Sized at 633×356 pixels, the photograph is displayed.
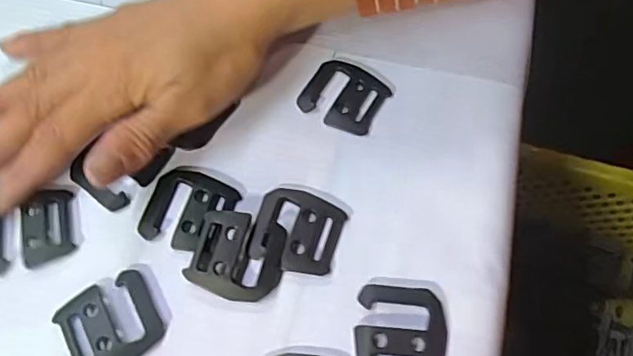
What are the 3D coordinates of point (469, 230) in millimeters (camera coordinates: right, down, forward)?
(69, 24, 247)

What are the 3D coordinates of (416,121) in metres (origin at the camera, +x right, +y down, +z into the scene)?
(0.050, -0.028, 0.272)

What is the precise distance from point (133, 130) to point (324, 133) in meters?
0.089

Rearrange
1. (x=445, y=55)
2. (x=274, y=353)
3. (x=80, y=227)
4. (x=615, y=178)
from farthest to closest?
(x=615, y=178)
(x=445, y=55)
(x=80, y=227)
(x=274, y=353)

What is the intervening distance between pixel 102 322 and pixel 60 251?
0.040 metres

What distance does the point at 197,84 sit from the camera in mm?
238

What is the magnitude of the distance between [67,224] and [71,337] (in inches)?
2.02

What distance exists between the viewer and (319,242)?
0.801 feet

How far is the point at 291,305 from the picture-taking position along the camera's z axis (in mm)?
235

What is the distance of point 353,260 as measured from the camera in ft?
0.795

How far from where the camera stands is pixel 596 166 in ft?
1.189

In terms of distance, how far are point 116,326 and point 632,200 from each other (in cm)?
33.0

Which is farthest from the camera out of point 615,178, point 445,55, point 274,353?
point 615,178

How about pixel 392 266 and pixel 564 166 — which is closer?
pixel 392 266

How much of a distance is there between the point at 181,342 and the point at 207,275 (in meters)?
0.029

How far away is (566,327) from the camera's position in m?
0.397

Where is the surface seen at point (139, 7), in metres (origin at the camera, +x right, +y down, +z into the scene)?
(-0.086, -0.083, 0.264)

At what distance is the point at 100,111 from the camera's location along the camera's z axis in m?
0.242

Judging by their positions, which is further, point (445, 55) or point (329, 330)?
point (445, 55)

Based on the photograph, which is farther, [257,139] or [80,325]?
[257,139]

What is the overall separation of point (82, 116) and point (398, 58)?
0.158 m

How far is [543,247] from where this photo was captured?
42.8cm

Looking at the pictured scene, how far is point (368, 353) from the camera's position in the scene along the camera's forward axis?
0.223 m
